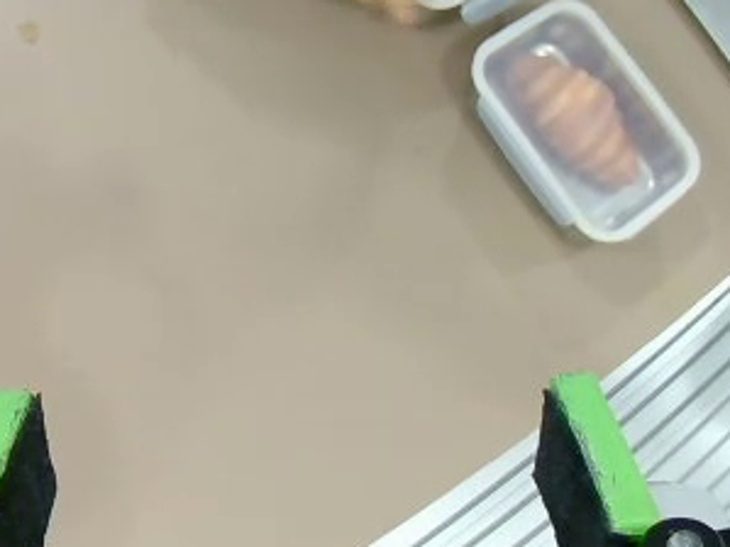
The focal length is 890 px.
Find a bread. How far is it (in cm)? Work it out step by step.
Position in the image: (574, 111)
Opposite edges: (518, 57), (637, 177)
Apparent size = √((637 - 518)² + (177 - 57)²) = 169 px
True size ≈ 14.3 cm
Distance from the camera = focal length · true size / apparent size = 890 · 14.3 / 169 = 75.3 cm
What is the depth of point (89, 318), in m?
0.65
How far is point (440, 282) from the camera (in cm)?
68.7
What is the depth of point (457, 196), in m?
0.71
